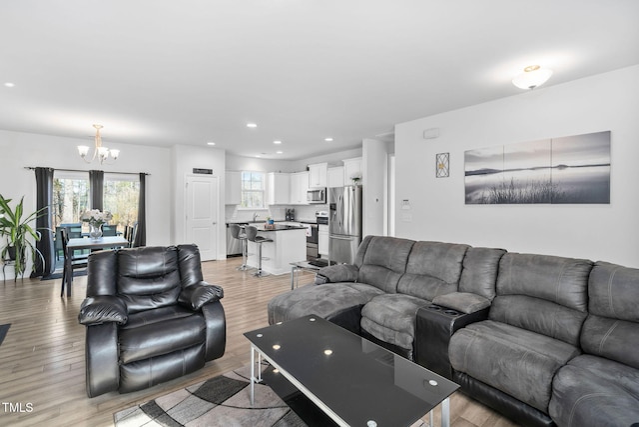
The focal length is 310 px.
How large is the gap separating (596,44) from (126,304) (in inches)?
177

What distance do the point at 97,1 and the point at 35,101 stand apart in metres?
2.89

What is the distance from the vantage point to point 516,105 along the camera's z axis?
380cm

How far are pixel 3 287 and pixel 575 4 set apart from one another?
7963 millimetres

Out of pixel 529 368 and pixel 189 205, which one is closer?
pixel 529 368

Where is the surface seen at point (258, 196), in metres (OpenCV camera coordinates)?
(-1.75, -0.48, 8.84)

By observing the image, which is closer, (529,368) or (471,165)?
(529,368)

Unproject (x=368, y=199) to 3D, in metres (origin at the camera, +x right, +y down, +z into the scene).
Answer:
(0.96, -0.27, 6.02)

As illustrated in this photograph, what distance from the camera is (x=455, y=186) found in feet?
14.5

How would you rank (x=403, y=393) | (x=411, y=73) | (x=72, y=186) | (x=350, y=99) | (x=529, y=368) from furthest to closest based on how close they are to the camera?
(x=72, y=186), (x=350, y=99), (x=411, y=73), (x=529, y=368), (x=403, y=393)

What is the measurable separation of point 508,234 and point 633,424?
9.39 ft

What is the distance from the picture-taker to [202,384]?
7.72ft

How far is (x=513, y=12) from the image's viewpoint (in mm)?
2166

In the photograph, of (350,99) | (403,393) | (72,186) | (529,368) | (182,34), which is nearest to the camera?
(403,393)

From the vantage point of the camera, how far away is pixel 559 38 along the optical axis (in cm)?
251

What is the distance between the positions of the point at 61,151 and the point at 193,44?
5.28m

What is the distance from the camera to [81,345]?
302cm

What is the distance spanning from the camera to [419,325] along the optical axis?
2414mm

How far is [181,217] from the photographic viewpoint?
6.96m

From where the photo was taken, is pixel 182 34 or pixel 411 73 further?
pixel 411 73

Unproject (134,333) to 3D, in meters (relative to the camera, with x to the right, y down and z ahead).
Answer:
(-1.31, 0.85, 2.20)

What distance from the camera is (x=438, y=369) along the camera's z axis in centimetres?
229

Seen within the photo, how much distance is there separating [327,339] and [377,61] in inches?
96.9
